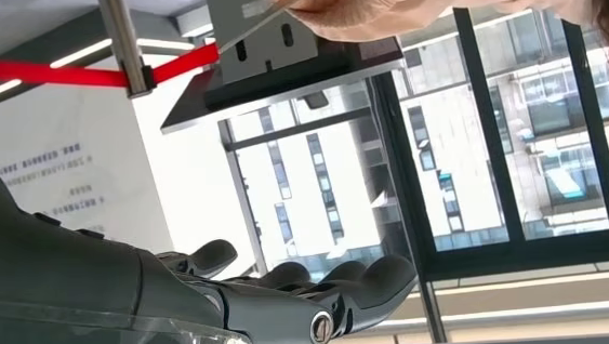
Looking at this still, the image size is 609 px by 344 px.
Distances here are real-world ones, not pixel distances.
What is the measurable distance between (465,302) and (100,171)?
2736 mm

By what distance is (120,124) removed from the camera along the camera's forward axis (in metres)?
3.047

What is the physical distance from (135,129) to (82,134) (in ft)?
1.388

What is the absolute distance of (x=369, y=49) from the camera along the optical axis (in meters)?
0.945

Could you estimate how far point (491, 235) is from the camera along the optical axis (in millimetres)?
3174

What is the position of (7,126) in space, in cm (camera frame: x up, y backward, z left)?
(33.5, -326.6, 216.8)

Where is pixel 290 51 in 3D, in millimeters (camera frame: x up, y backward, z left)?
(246, -942, 29)

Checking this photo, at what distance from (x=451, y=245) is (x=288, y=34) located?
2.664 m

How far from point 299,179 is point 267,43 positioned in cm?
277.6

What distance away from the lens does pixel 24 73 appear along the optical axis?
1016 mm

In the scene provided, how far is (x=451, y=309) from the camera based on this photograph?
3.454 m

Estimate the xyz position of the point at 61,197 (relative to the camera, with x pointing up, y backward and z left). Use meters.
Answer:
(-0.182, -3.255, 1.744)

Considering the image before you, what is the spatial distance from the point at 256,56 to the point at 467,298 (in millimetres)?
2976

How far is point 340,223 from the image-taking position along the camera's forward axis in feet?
12.041

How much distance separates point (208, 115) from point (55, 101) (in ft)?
8.807

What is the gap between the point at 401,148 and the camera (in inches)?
132.43

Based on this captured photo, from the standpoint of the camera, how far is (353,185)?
3.600 metres

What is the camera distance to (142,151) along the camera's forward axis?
304.4cm
